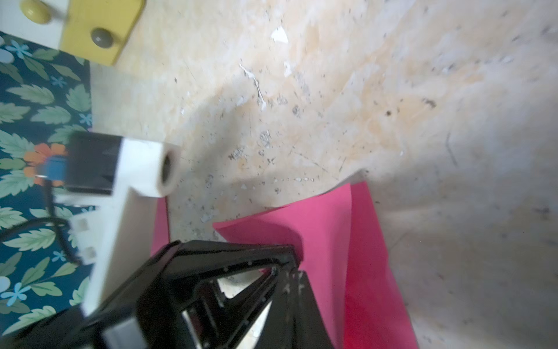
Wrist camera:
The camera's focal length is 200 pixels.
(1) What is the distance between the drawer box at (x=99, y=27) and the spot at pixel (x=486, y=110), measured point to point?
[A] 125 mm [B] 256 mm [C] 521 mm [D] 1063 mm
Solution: C
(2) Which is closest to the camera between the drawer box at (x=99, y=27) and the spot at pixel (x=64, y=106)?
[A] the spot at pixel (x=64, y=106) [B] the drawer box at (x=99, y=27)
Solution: B
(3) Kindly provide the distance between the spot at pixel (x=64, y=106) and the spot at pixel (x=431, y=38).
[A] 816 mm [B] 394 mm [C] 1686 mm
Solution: A
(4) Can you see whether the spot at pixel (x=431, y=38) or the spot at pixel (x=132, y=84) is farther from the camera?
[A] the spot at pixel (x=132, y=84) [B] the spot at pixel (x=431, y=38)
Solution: A
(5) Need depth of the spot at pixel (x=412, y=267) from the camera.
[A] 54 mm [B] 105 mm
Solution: B
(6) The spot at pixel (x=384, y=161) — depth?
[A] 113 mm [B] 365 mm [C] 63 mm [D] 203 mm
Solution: A
